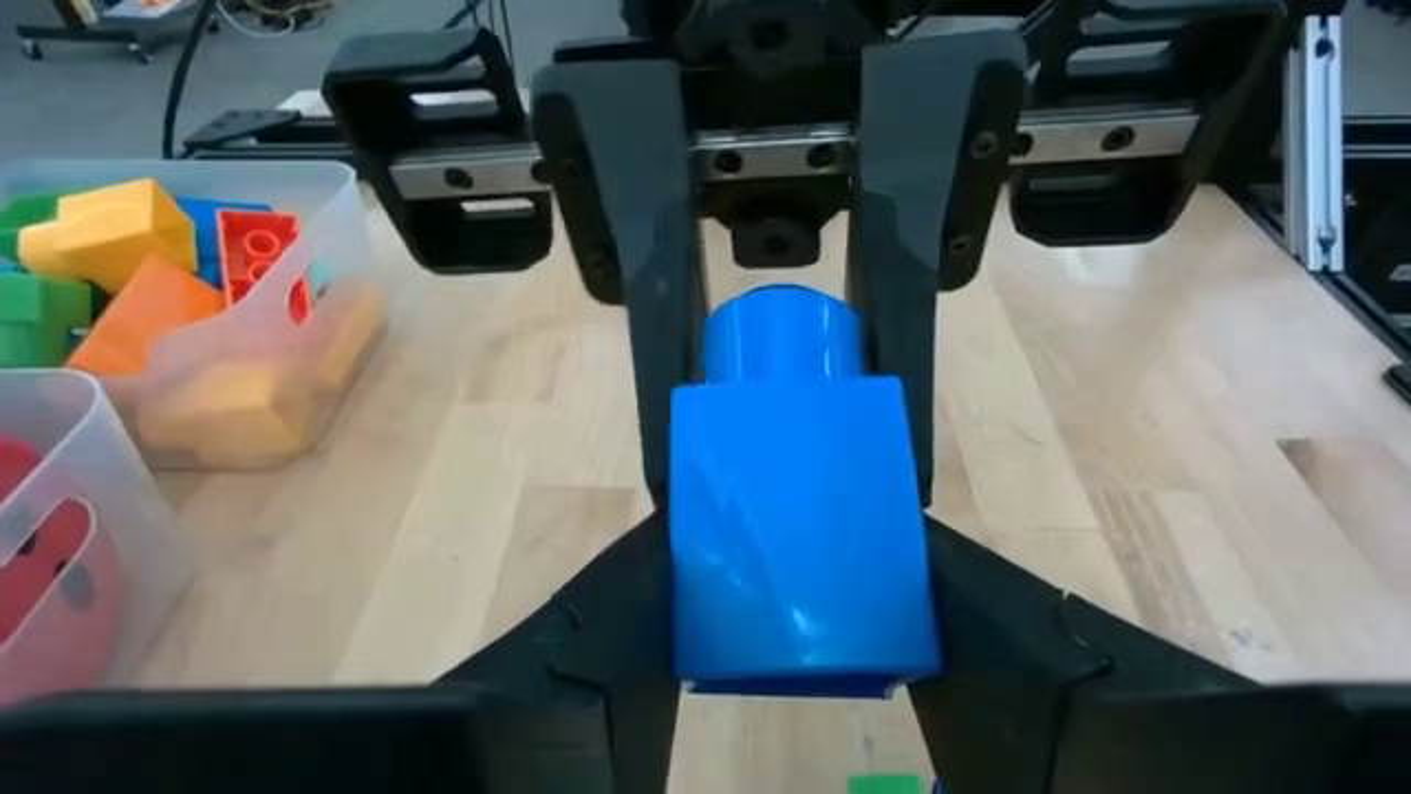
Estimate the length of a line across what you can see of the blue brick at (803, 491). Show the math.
Real size ≈ 3.2 cm
Endpoints: (671, 496), (918, 487)
Size in the image = √((918 - 671)² + (496 - 487)²) = 247 px
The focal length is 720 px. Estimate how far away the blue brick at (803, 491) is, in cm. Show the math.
Distance = focal length × real size / size in the image = 720 × 3.2 / 247 = 9.3 cm
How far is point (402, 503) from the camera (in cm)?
29.6
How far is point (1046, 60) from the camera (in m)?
0.146
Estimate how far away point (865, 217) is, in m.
0.130
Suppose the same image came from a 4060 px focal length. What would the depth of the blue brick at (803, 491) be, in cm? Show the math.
Distance = focal length × real size / size in the image = 4060 × 3.2 / 247 = 52.6 cm
